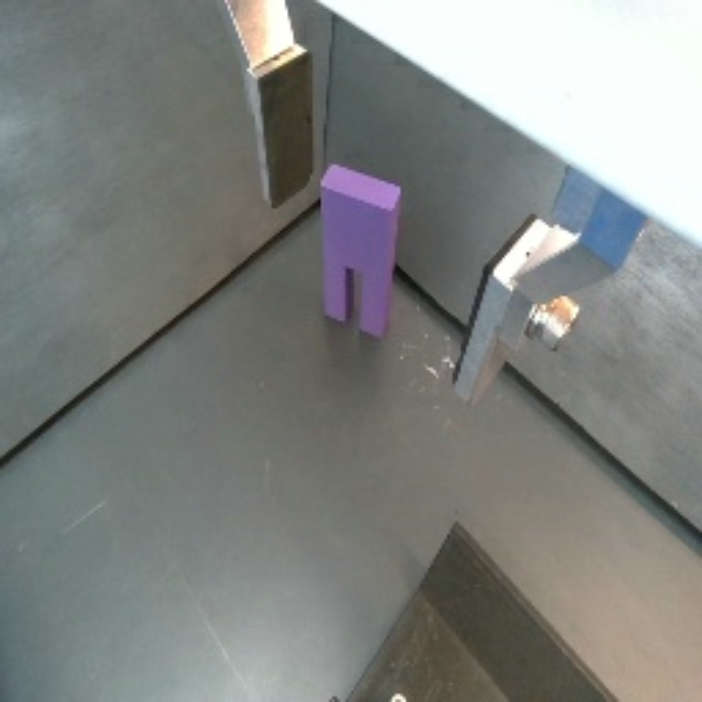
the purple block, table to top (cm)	10.1
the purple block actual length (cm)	10.2
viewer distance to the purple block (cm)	29.2
